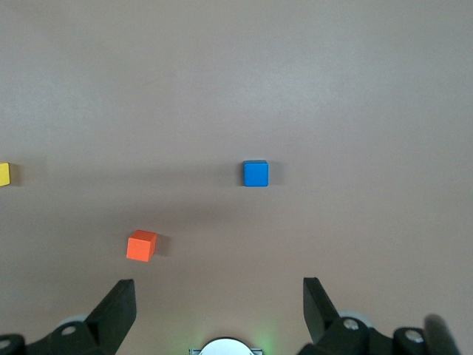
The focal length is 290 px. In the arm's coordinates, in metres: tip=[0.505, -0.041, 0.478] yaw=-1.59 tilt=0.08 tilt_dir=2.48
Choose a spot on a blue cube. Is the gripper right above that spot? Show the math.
Blue cube: at (255, 173)
Spot straight below the gripper: (241, 166)
Error right in the image ≈ 0.029 m
Error up in the image ≈ -0.007 m
Image right, in the arm's axes = (cos(yaw), sin(yaw)) = (cos(-1.59), sin(-1.59)) = (-0.019, -1.000)
Image up, in the arm's axes = (-sin(yaw), cos(yaw)) = (1.000, -0.019)
Move = error right * image right + error up * image up = 0.029 * (-0.019, -1.000) + (-0.007) * (1.000, -0.019) = (-0.008, -0.029) m
Goal = tip + move = (0.505, -0.041) + (-0.008, -0.029) = (0.497, -0.070) m
Distance to move = sqrt((-0.008)^2 + (-0.029)^2) = 0.030 m
Lined up (within 0.02 m)? 0.030 >= 0.02, so no
